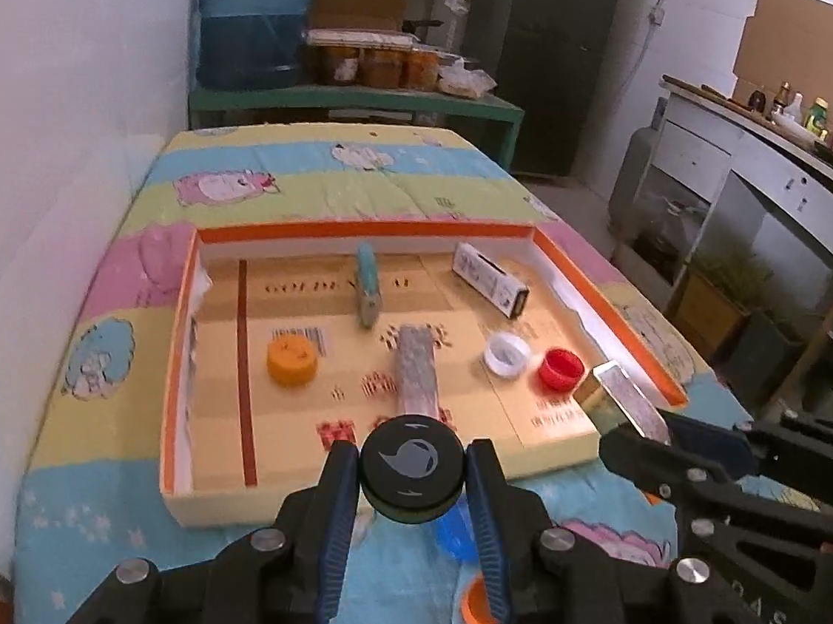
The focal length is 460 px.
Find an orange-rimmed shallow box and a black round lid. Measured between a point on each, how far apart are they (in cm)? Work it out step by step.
Orange-rimmed shallow box: pixel (244, 441), depth ≈ 21.9 cm
Black round lid: pixel (413, 460), depth ≈ 11.7 cm
Difference in the image plane ≈ 9.0 cm
Depth difference = 21.9 - 11.7 = 10.2 cm
Total distance = sqrt(difference in the image plane^2 + depth difference^2) = sqrt(9.0^2 + 10.2^2) = 13.6 cm
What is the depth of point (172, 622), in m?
0.062
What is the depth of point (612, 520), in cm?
21.6
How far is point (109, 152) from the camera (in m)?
0.348
